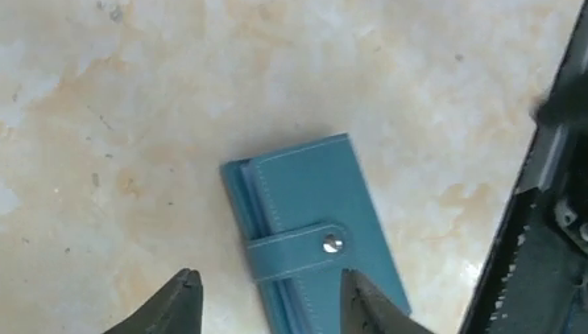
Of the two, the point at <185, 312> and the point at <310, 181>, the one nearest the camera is the point at <185, 312>.
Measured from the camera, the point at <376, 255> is thirty centimetres away.
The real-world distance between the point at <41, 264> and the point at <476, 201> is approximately twenty-eight centimetres.
